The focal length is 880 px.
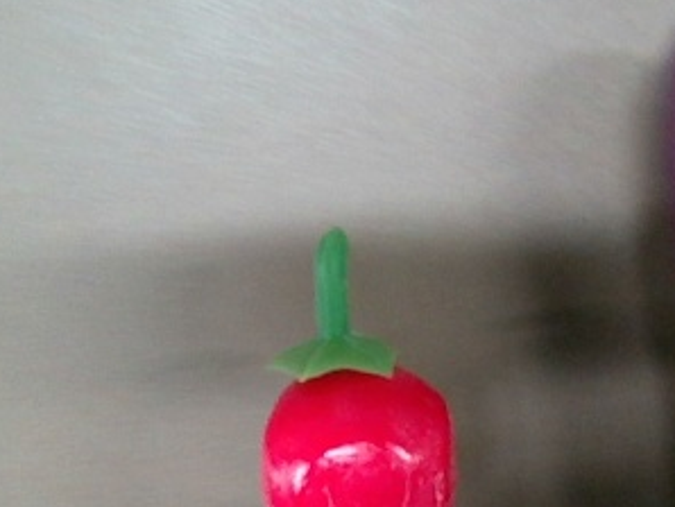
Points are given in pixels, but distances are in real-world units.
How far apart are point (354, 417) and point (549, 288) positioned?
59 mm

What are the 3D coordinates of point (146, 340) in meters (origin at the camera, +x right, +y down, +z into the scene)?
(-0.036, 0.017, 0.170)

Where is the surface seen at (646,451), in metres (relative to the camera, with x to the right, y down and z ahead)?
(0.062, 0.039, 0.167)

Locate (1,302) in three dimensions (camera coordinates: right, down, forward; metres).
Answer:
(-0.062, 0.009, 0.171)

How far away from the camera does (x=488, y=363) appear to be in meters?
0.167

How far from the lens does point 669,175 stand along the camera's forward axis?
16.1 cm

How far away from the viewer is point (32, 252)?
169 millimetres

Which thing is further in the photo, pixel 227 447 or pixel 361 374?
pixel 227 447

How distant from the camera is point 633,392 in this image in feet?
0.545

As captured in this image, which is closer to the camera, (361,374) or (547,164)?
(361,374)

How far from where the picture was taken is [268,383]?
170mm

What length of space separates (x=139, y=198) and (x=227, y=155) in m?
0.018

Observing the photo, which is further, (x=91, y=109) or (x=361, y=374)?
(x=91, y=109)

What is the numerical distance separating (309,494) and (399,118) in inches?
2.88

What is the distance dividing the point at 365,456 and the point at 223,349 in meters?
0.055

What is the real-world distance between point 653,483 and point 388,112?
0.295 ft

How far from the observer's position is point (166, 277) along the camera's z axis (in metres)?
0.169

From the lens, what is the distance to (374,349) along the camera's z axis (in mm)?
135

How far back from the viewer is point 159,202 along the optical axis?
6.58 inches

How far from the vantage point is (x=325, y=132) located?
16.4 cm

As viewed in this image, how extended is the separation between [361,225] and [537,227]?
0.033 metres
